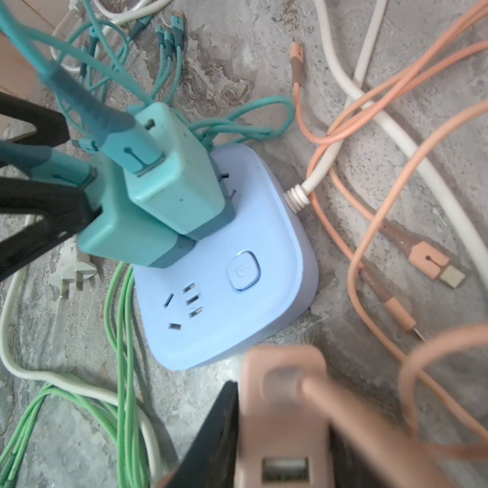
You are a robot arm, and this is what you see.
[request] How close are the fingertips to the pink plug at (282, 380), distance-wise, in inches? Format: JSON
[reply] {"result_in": 0.7}
